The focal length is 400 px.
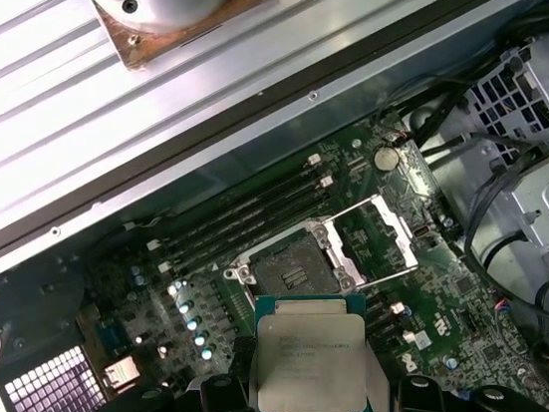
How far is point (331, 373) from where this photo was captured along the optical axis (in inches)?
6.01

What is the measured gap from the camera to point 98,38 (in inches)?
14.44

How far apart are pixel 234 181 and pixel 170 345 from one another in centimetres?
14.5

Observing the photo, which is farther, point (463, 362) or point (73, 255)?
point (463, 362)

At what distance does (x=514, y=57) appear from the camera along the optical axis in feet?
0.85

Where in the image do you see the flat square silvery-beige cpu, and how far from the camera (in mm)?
(312, 363), 153 mm

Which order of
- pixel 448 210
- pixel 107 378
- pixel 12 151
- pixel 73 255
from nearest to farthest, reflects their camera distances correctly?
pixel 73 255
pixel 107 378
pixel 448 210
pixel 12 151

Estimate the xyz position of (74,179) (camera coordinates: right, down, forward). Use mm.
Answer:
(-179, -24, 357)

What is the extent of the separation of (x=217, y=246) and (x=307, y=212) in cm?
8.0

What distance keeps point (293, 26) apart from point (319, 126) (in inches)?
5.05

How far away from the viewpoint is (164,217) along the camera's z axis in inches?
13.15

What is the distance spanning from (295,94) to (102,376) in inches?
10.13

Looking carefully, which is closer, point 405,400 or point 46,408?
point 405,400

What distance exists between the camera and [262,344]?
0.510 feet

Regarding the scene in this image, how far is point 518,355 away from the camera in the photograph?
1.038ft

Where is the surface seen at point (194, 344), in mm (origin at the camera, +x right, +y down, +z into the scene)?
(-65, 114, 330)

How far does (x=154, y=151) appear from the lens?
19.0cm

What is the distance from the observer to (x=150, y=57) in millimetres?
360
